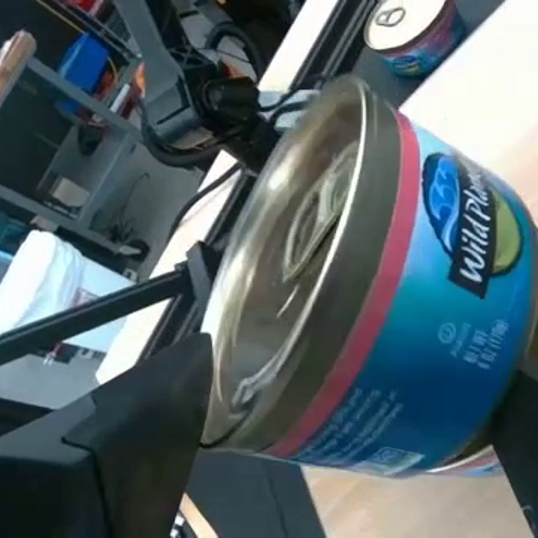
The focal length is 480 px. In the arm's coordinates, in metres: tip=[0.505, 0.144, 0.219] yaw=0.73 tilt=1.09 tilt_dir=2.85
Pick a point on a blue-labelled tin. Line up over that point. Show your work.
Blue-labelled tin: pixel (383, 277)
Spot straight below the gripper: (495, 406)
Gap right in the image ~ 0.028 m, after correcting for the viewing angle (in raw pixels, the point is left of the landing spot)
Gap up in the image ~ 0.001 m
Image right, in the arm's axes = (cos(yaw), sin(yaw)) = (cos(0.73), sin(0.73)) = (0.745, 0.667)
Image up, in the arm's axes = (-sin(yaw), cos(yaw)) = (-0.667, 0.745)
Move = gap right * image right + gap up * image up = 0.028 * (0.745, 0.667) + 0.001 * (-0.667, 0.745) = (0.020, 0.019) m
Goal = tip + move = (0.505, 0.144) + (0.020, 0.019) = (0.525, 0.163) m
Distance to move = sqrt(0.020**2 + 0.019**2) = 0.028 m
Lined up before the move (within 0.02 m)? 0.028 >= 0.02, so no
